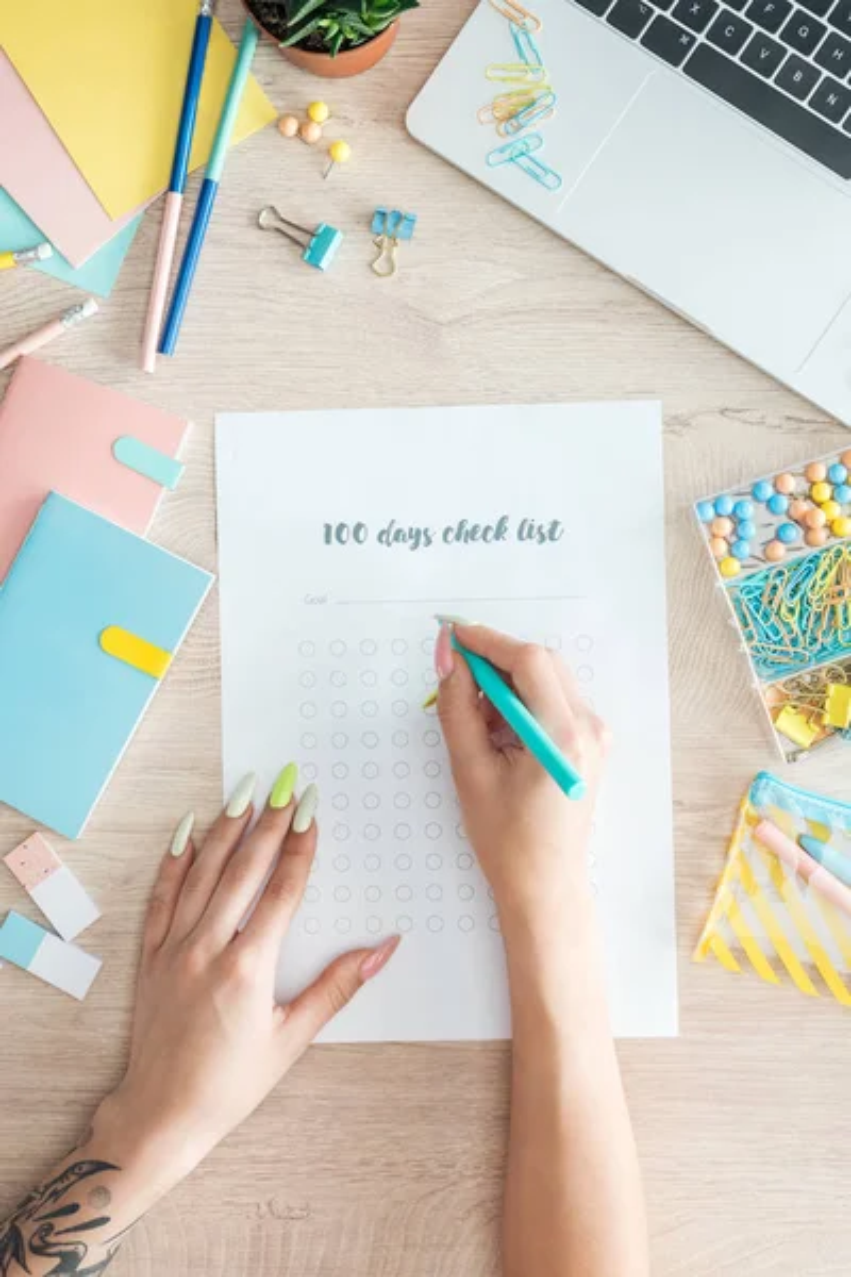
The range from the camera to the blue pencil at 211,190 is 75.6 centimeters.
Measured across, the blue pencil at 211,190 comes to 0.6 centimeters.
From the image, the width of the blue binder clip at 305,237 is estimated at 2.0 centimeters.
